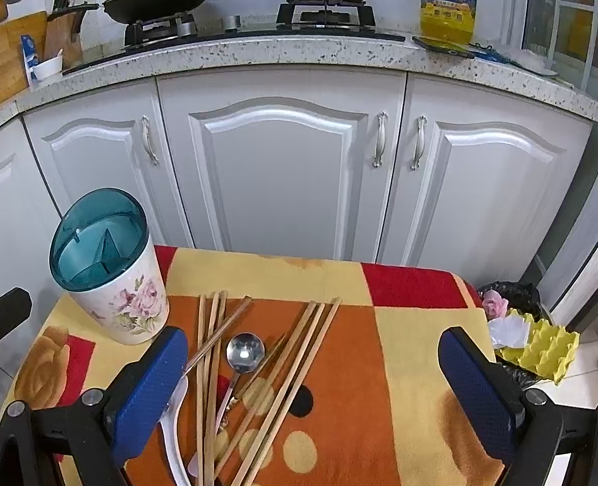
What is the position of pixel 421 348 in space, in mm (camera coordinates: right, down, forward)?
(134, 116, 313)

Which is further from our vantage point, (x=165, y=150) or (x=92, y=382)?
(x=165, y=150)

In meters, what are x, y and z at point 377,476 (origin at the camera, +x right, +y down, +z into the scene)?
(0.067, 0.206, 0.214)

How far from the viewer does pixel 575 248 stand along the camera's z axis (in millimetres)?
534

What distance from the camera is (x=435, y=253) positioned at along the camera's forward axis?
694 mm

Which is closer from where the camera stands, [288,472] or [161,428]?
[288,472]

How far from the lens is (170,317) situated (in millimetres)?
350

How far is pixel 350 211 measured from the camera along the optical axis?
25.22 inches

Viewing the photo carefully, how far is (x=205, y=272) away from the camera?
40.5cm

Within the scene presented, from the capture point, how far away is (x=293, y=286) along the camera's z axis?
0.384 metres

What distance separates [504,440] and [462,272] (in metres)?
0.773

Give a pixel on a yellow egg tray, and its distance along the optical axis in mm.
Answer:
[540,345], 524 mm

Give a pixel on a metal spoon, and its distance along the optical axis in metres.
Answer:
(245, 353), 0.298 metres

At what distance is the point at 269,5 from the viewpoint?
0.800 metres

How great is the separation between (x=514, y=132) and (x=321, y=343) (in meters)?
0.520

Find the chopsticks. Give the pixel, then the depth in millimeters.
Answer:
(286, 386), 284 millimeters

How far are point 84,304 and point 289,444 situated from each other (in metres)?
0.234

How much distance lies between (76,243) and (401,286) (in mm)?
398

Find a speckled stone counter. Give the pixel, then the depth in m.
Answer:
[255,53], 0.419 m

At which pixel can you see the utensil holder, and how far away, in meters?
(118, 284), 0.253 meters

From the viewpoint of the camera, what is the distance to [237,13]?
0.822 m
